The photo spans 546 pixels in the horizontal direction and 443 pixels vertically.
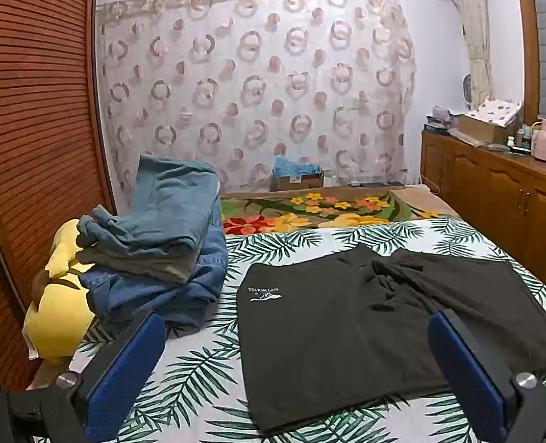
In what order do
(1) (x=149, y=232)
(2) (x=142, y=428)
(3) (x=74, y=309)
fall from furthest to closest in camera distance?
(3) (x=74, y=309) > (1) (x=149, y=232) > (2) (x=142, y=428)

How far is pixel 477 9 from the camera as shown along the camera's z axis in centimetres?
150.6

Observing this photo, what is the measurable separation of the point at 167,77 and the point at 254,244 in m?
1.844

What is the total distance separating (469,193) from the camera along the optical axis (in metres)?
1.718

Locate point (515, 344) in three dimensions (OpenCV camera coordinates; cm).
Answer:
(26.7, 13.8, 25.5)

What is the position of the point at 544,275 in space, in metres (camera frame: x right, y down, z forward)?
(1.337, 0.265, 1.121)

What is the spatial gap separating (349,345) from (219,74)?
80.50 inches

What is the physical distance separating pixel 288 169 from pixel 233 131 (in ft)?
1.509

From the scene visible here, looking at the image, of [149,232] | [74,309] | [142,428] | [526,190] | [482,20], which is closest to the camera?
[142,428]

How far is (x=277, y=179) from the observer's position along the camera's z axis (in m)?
2.115

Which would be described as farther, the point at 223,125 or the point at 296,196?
the point at 223,125

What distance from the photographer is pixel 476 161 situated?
1.613 m

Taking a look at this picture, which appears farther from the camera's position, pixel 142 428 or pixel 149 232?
pixel 149 232

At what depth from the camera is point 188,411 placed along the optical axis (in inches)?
9.82

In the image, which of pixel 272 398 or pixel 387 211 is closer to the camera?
pixel 272 398

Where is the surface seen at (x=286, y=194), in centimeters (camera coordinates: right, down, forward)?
(6.4, -13.5, 158.3)

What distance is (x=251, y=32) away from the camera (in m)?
1.866

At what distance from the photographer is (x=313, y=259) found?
0.489 m

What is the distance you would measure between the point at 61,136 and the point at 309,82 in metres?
1.645

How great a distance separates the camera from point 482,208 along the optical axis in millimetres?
1599

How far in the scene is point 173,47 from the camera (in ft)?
6.039

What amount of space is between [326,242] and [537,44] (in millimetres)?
2080

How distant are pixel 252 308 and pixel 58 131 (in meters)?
0.938
